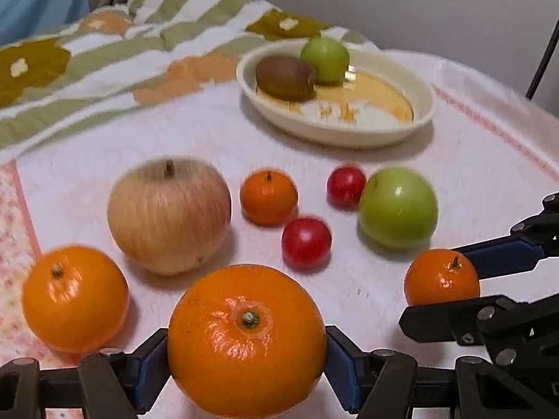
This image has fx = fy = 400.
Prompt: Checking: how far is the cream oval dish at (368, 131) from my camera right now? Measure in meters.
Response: 0.292 m

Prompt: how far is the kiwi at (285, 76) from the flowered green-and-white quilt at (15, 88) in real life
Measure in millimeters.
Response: 702 mm

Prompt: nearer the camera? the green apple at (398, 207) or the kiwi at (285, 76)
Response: the green apple

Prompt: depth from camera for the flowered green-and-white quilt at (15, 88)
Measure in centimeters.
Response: 73.2 cm

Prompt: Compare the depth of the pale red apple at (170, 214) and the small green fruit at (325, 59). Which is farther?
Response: the small green fruit

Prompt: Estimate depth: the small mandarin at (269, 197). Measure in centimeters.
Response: 25.6 cm

